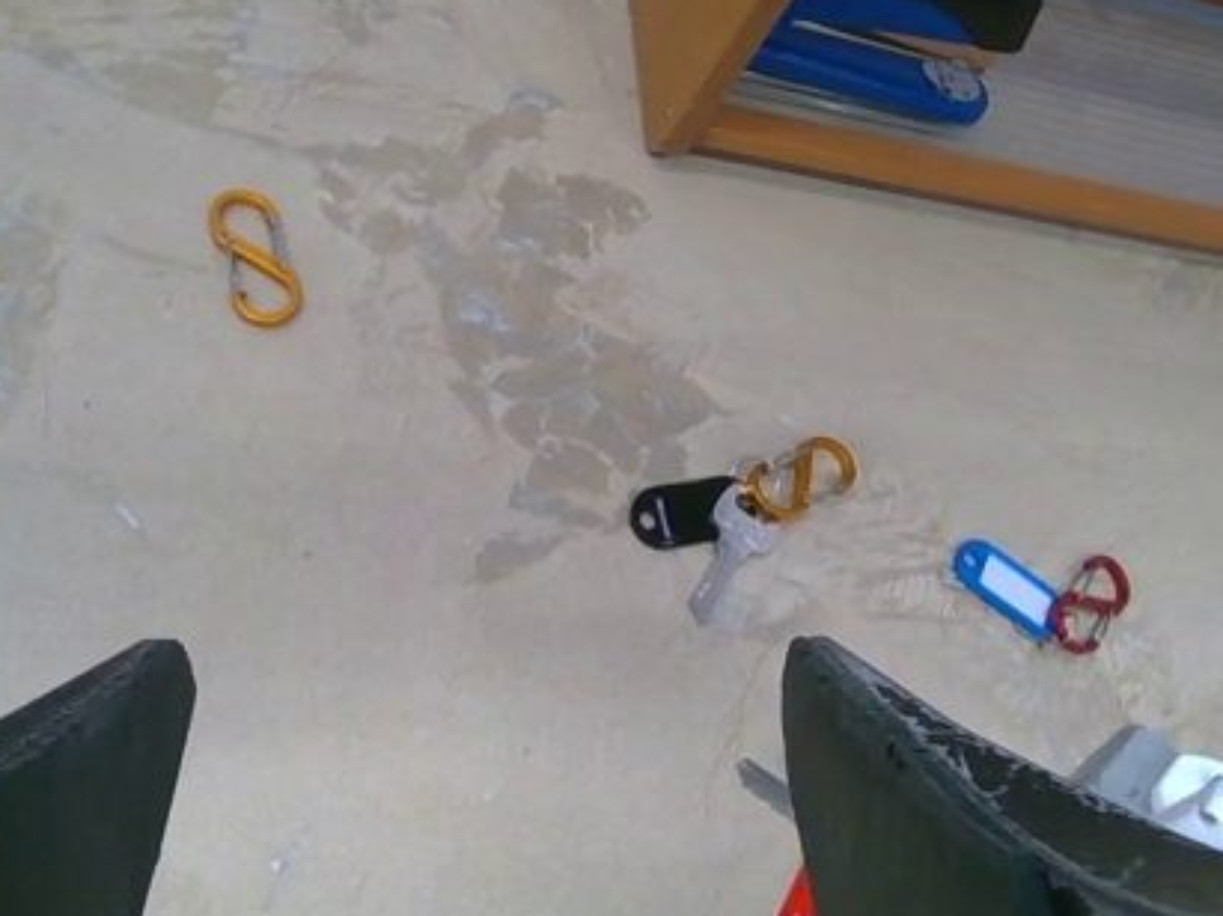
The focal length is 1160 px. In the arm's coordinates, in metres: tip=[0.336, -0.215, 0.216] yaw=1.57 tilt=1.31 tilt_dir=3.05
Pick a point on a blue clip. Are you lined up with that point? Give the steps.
Blue clip: pixel (992, 572)
Going straight down, the gripper lands at: (284, 867)
Error right in the image: about 0.249 m
Error up in the image: about 0.114 m
Image right, in the arm's axes = (cos(yaw), sin(yaw)) = (cos(1.57), sin(1.57)) = (0.001, 1.000)
Image up, in the arm's axes = (-sin(yaw), cos(yaw)) = (-1.000, 0.001)
Move = error right * image right + error up * image up = 0.249 * (0.001, 1.000) + 0.114 * (-1.000, 0.001) = (-0.114, 0.249) m
New position = tip + move = (0.336, -0.215) + (-0.114, 0.249) = (0.222, 0.034) m
Distance to move = sqrt((-0.114)^2 + 0.249^2) = 0.274 m
Lined up (within 0.02 m)? 0.274 >= 0.02, so no
